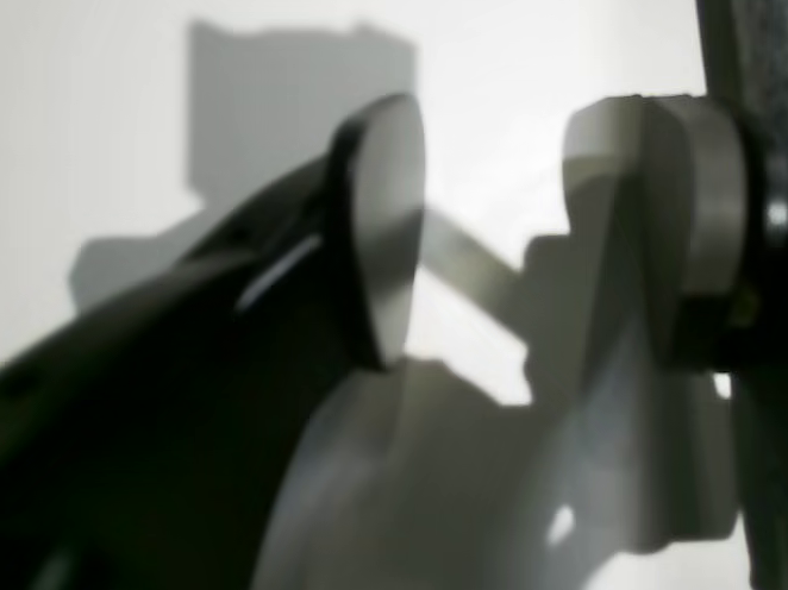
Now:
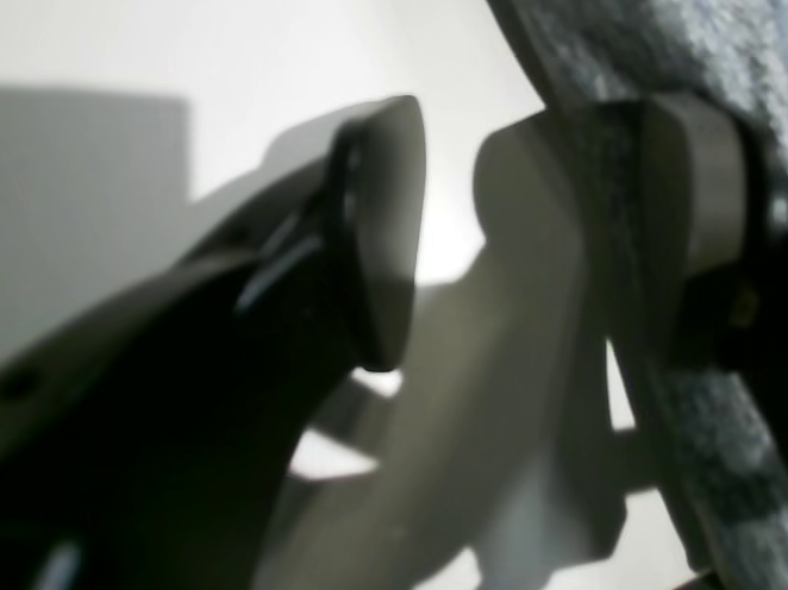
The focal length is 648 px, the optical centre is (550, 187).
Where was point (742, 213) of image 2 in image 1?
on the gripper
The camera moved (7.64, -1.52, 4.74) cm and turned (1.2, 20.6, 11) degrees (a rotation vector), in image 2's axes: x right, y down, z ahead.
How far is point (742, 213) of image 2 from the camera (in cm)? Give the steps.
Match in image 1: it moves with the camera, so can't triangulate
Depth ≈ 8.3 cm
